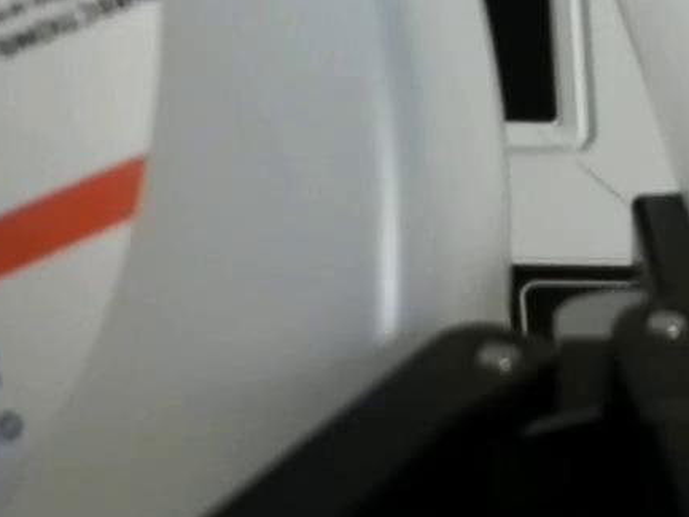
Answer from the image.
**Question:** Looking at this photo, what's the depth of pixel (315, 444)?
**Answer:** 11.0 cm

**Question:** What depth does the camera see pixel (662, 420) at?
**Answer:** 10.1 cm

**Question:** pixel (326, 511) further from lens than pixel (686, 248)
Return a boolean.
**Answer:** false

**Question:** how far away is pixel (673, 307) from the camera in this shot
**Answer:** 12.7 cm

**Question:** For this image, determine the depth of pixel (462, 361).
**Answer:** 11.9 cm

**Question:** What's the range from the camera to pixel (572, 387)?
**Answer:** 12.4 cm

